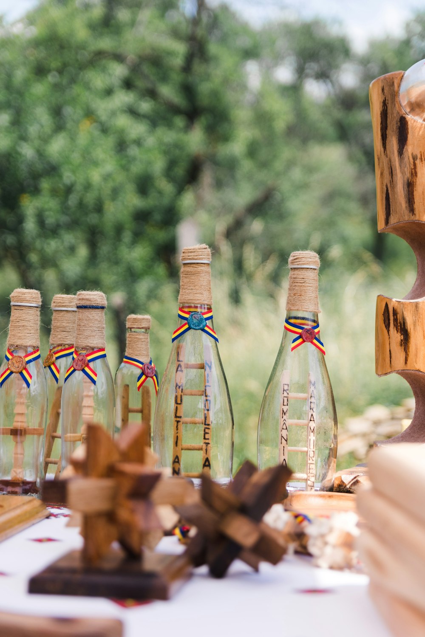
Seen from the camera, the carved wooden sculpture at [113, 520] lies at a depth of 3 feet.
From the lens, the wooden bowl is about 4 feet away.
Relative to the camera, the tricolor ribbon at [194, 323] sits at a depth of 4 feet.
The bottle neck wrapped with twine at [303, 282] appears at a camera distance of 4 feet.
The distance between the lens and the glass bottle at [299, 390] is 4 feet.
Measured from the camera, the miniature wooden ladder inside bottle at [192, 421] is 4 feet away.
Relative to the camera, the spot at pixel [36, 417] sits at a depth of 4 feet.
